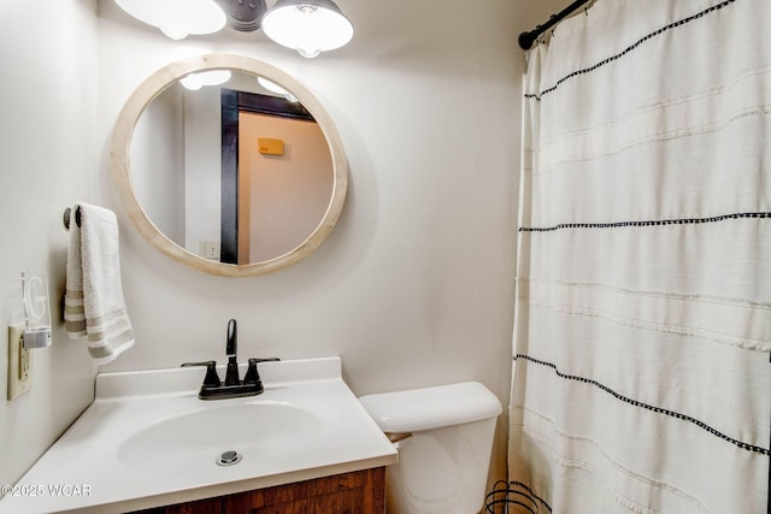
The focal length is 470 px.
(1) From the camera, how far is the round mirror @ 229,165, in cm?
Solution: 121
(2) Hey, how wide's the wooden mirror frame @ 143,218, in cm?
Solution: 59
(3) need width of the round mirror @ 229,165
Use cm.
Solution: 61
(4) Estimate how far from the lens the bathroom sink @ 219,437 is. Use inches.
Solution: 43
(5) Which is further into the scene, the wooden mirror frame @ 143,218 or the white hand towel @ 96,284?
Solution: wooden mirror frame
